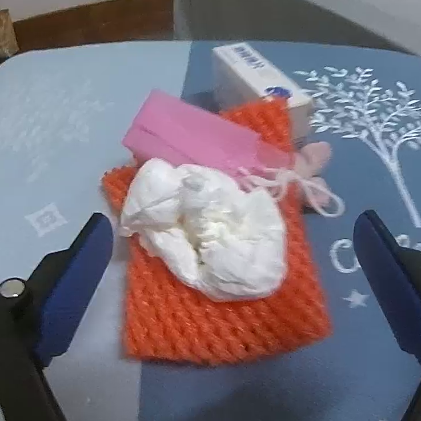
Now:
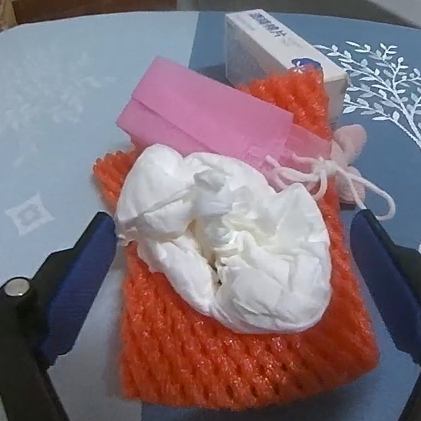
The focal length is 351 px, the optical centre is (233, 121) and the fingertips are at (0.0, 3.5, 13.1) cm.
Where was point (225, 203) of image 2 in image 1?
[204, 200]
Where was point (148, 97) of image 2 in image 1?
[147, 122]
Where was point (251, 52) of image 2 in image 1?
[233, 81]
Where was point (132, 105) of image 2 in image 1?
[134, 129]
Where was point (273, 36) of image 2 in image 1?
[252, 68]
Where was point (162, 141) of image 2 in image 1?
[159, 156]
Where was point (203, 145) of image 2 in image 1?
[190, 159]
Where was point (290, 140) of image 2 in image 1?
[259, 154]
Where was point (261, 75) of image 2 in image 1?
[241, 102]
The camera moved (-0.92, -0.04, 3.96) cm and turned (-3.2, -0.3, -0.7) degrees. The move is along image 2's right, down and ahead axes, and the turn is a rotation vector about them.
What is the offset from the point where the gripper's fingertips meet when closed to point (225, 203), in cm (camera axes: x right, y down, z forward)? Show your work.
Same point in image 1: (204, 200)
Lens distortion: small
Corrected for the turn = (204, 200) rotated by (3.2, 0.3, 0.7) degrees = (205, 179)
Parallax in y = 179 - 203 = -24 px
Pixels from centre = 179 - 121 = 58 px
Depth = (focal length * move down - pixels from centre * move ahead) / parallax = (351 * (-0.04) - 58 * 3.96) / (-24) = (-14.04 - 229.68) / (-24) = -243.72 / (-24) = 10.2 cm
Right of the camera = (x - centre x) * depth / focal length = (225 - 233) * 10.2 / 351 = -0.2 cm
Down from the camera = (y - centre y) * depth / focal length = (203 - 121) * 10.2 / 351 = 2.4 cm
Offset = (right, down, depth) - fingertips = (-0.2, 2.4, 10.2) - (0.0, 3.5, 13.1) = (-0.2, -1.1, -2.9) cm
Is that point where the fingertips would close? maybe
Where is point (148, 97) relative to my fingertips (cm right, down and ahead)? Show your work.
Same point in image 1: (147, 122)
Lens distortion: small
Corrected for the turn = (147, 122) rotated by (3.2, 0.3, 0.7) degrees = (149, 101)
Parallax in y = 101 - 97 = 4 px, too small to triangulate
Depth by eye: about 15.1 cm
Right of the camera = (x - centre x) * depth / focal length = (148 - 233) * 15.1 / 351 = -3.7 cm
Down from the camera = (y - centre y) * depth / focal length = (97 - 121) * 15.1 / 351 = -1.0 cm
Offset = (right, down, depth) - fingertips = (-3.7, -1.0, 15.1) - (0.0, 3.5, 13.1) = (-3.7, -4.5, 2.0) cm
Is that point where the fingertips would close? no
